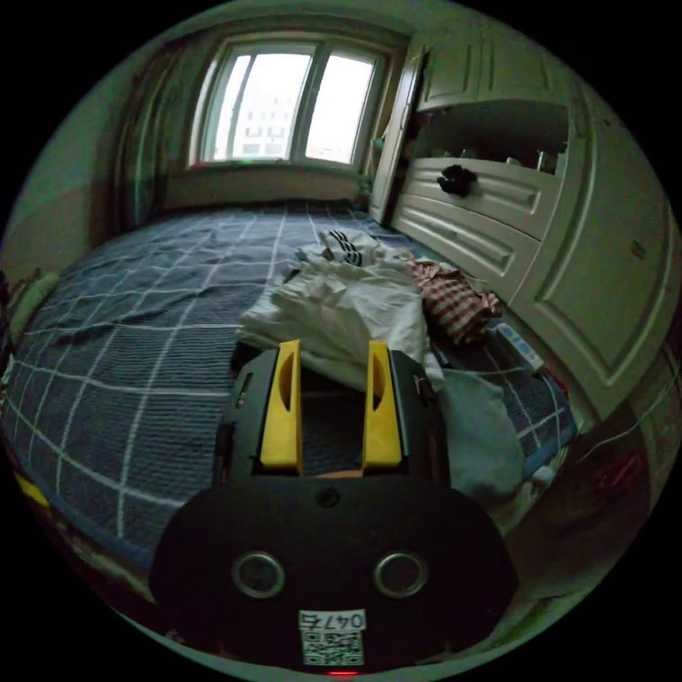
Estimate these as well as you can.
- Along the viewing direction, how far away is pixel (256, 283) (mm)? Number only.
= 593
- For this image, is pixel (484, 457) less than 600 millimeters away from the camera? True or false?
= true
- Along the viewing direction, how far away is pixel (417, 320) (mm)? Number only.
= 394
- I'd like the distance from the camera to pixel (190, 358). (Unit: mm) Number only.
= 347
